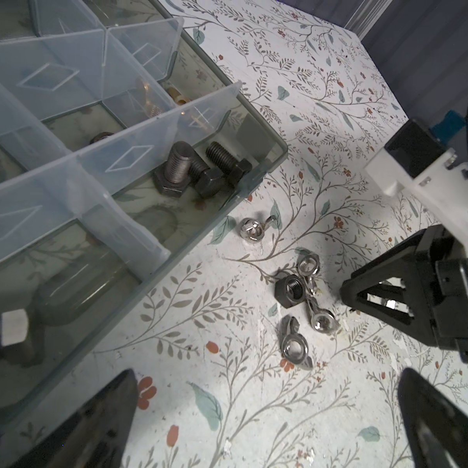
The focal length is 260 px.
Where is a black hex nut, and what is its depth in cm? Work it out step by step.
Location: (289, 286)
Edges: (275, 298), (303, 285)
Size in the image = √((303 - 275)² + (298 - 285)²) = 31 px
True size ≈ 2.7 cm
Distance from the camera = focal length × true size / size in the image = 260 × 2.7 / 31 = 22.6 cm
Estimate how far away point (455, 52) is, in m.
0.53
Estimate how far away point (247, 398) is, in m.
0.18
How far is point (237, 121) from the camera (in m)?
0.24
